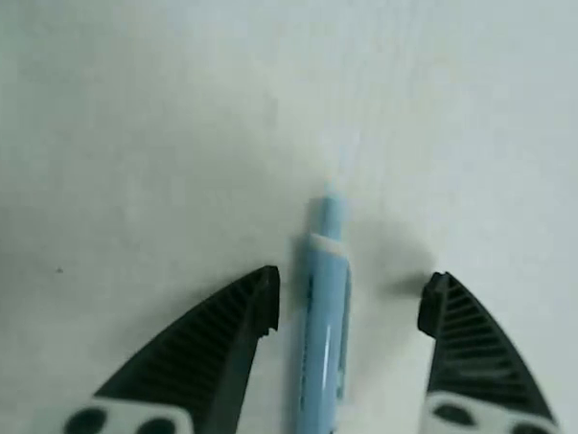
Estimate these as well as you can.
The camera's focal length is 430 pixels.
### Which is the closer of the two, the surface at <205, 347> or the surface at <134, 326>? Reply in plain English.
The surface at <205, 347>.

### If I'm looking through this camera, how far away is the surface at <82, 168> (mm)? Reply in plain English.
The camera is 125mm from the surface at <82, 168>.

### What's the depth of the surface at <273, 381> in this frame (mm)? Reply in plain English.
Roughly 139mm from the viewpoint.

